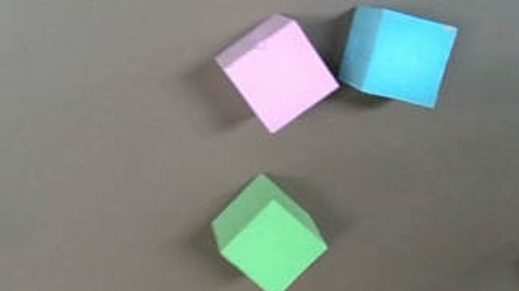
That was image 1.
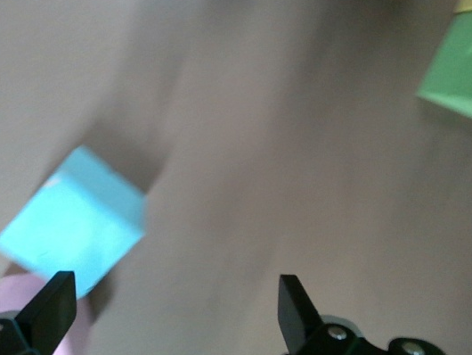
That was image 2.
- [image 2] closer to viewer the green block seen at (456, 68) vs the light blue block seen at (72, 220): the light blue block
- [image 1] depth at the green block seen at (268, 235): 47.2 cm
